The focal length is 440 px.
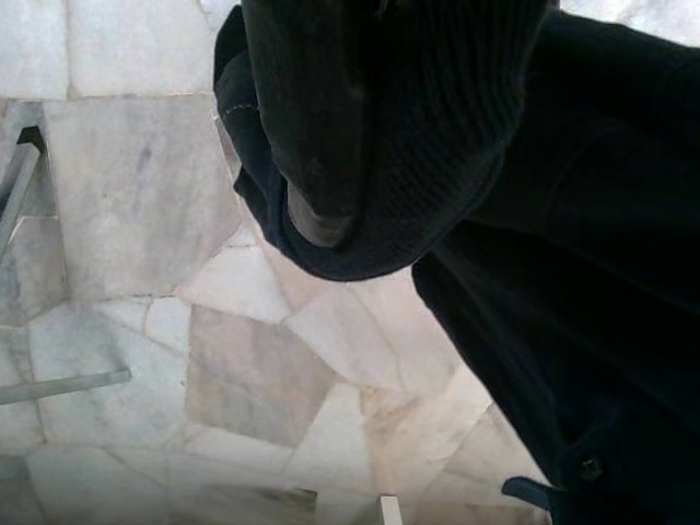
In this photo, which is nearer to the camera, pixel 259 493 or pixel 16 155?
pixel 16 155

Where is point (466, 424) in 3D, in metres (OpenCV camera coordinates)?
(0.243, 0.337, 0.919)

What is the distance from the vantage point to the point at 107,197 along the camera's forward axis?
67.7 centimetres

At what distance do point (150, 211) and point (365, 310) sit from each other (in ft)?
1.339

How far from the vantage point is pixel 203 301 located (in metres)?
0.776

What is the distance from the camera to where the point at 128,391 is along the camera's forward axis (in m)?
0.848

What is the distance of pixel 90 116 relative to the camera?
2.029 ft

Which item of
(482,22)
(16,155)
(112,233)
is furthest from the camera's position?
(112,233)

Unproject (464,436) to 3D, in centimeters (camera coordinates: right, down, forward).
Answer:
(24.1, 36.7, 92.9)

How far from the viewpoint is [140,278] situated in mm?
750

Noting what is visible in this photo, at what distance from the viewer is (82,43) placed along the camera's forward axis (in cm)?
57.9

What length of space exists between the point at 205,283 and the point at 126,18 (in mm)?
408

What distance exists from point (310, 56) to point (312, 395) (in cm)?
85.9

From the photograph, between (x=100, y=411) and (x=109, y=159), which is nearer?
(x=109, y=159)

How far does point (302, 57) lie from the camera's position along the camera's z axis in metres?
0.071

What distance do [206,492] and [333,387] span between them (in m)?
0.382

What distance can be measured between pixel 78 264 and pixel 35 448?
0.446 metres

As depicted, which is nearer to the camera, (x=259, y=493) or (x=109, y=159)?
(x=109, y=159)

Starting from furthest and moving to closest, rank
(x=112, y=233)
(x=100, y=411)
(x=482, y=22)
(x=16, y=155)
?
(x=100, y=411) > (x=112, y=233) > (x=16, y=155) > (x=482, y=22)

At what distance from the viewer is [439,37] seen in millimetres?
66

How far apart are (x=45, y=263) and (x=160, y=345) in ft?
0.774

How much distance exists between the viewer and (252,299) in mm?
781

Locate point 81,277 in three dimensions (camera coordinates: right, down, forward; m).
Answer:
(-0.468, 0.020, 0.745)
